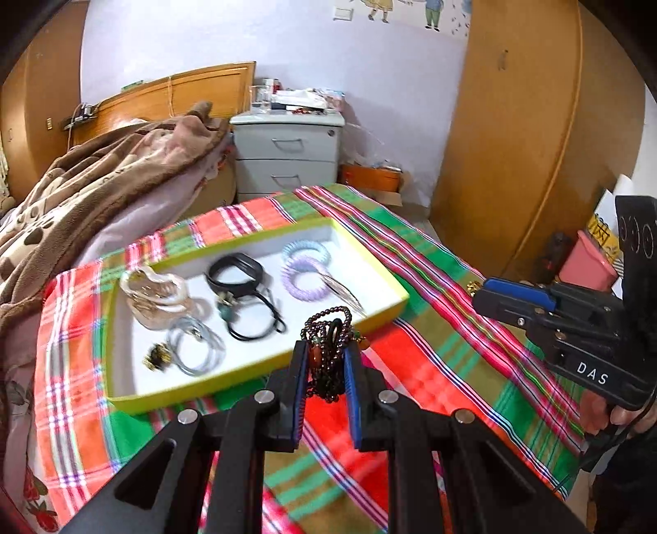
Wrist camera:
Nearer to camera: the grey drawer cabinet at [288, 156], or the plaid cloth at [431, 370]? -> The plaid cloth
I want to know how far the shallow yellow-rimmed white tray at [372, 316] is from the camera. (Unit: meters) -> Approx. 0.211 m
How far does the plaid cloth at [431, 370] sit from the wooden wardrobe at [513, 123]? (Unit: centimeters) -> Approx. 93.7 cm
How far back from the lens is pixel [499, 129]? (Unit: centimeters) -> Approx. 66.5 cm
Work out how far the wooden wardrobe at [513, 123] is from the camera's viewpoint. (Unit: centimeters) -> Approx. 57.2 cm
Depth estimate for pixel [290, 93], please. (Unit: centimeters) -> Approx. 84.1 cm
